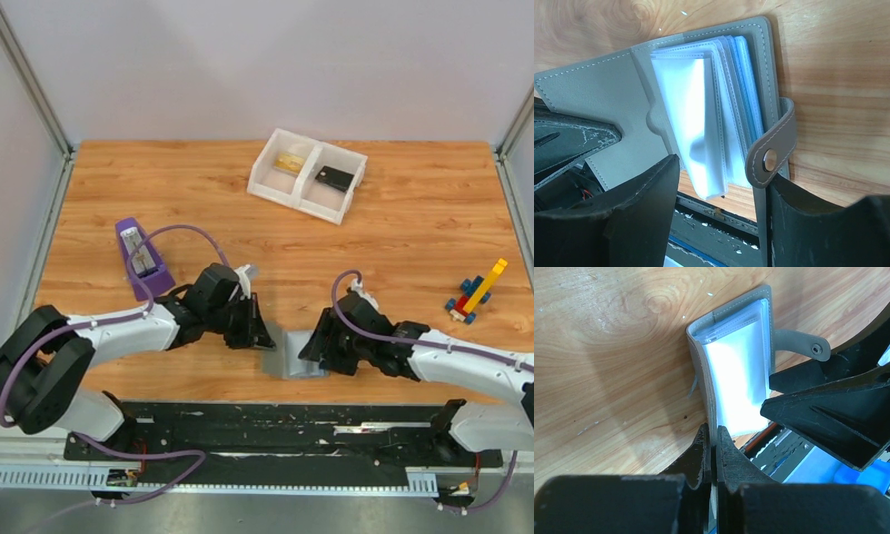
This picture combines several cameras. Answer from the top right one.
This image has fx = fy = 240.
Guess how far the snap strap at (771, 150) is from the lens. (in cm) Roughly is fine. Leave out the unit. 10
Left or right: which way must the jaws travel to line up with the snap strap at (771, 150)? right
